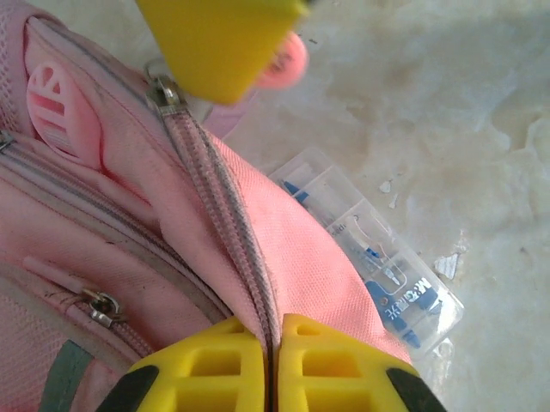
(1) Should the jaws be shifted right to match up with the backpack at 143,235? (yes/no)
Solution: no
(2) what is distance of the grey strip at 71,362 to the camera
In millimetres, please. Just the number.
Solution: 131
(3) Vertically, in the tool's frame, how far is it from the tool tip's line to the grey strip at 71,362? In millimetres, please. Just the number. Use signs: + is up.
Solution: -41
(4) What's the along-axis gap between the gripper tips and the backpack? In millimetres, please. Just the number.
Solution: 46
(5) Does the hand's line of travel pass the zip slider at 106,312 at a distance of 41 millimetres or less? (yes/no)
Solution: no
